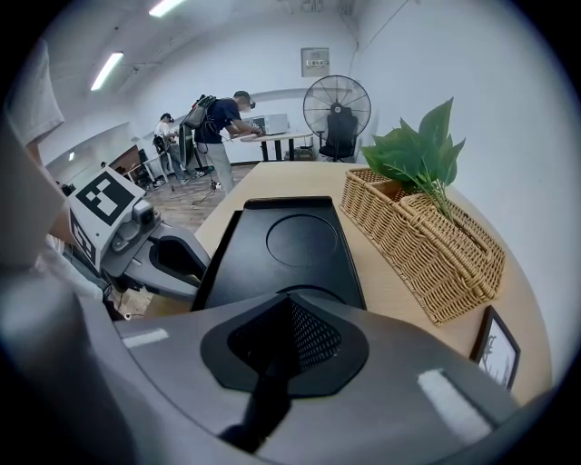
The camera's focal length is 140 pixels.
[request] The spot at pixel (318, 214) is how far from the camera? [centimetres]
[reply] 18.3 centimetres from the camera.
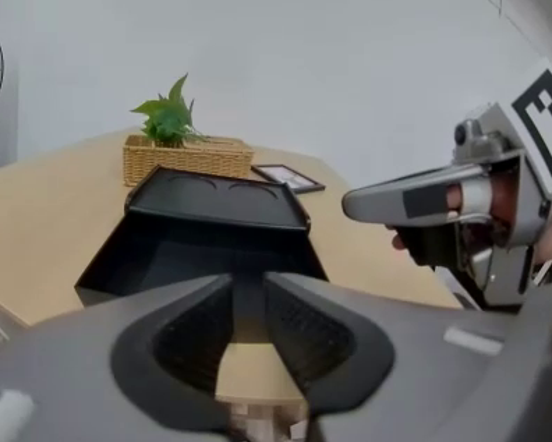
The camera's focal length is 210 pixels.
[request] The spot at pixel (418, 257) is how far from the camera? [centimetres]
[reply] 15.9 centimetres from the camera.
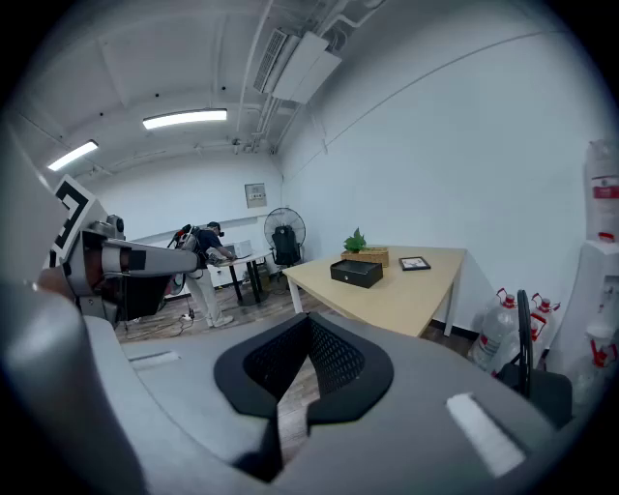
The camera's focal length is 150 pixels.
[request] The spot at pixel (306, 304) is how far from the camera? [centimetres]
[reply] 191.7 centimetres from the camera.
